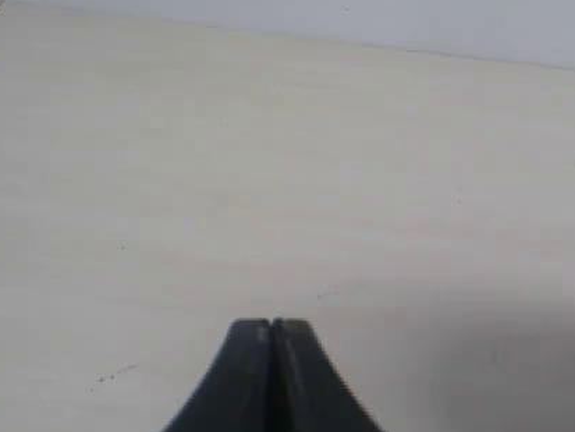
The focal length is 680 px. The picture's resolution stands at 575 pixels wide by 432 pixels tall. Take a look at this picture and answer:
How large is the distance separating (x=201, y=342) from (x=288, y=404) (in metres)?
0.272

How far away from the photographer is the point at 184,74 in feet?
1.942

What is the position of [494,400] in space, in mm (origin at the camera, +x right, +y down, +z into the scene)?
(100, 89, 341)

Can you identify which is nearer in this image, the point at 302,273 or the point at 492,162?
the point at 302,273

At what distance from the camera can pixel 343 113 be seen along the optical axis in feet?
1.838

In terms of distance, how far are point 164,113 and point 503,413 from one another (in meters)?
0.333

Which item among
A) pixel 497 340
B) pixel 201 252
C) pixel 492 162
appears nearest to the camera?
pixel 497 340

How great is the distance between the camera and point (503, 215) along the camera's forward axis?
463 millimetres

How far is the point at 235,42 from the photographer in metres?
0.654

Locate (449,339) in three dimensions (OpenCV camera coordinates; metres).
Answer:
(0.086, 0.065, 0.370)

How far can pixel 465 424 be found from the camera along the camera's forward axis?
0.329 meters

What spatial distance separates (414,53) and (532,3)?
11.4 centimetres

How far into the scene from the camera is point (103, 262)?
1.296 ft

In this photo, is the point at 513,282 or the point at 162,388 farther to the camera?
the point at 513,282

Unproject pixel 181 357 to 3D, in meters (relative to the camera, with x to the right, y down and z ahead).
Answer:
(-0.053, 0.071, 0.346)

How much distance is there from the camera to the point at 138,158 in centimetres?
48.3

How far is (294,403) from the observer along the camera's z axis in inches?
3.49

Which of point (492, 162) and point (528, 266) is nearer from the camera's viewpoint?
point (528, 266)

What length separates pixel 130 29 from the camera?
0.659 meters

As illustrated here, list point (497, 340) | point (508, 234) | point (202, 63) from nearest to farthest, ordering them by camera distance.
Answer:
point (497, 340) → point (508, 234) → point (202, 63)

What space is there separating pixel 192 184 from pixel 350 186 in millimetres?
109

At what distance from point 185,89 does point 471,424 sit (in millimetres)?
358

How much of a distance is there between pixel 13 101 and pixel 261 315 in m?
0.294
